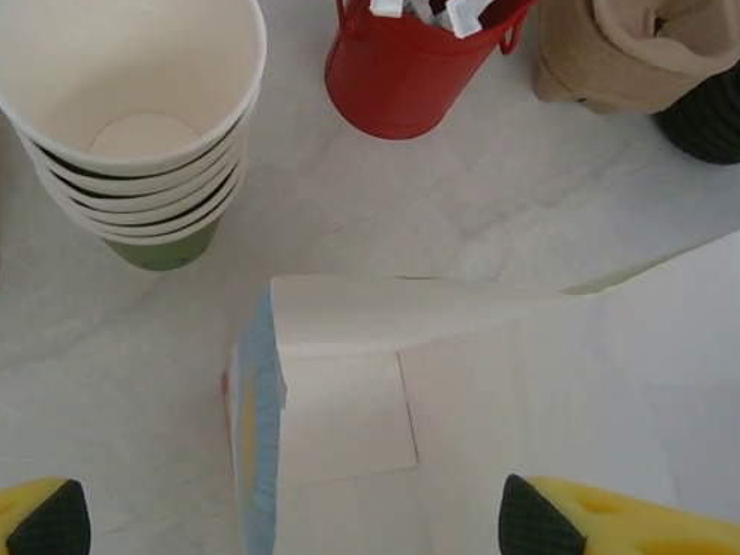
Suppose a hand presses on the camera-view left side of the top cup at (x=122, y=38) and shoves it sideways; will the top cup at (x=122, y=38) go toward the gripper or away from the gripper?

toward the gripper

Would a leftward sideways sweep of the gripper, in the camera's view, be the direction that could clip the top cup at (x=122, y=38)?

yes

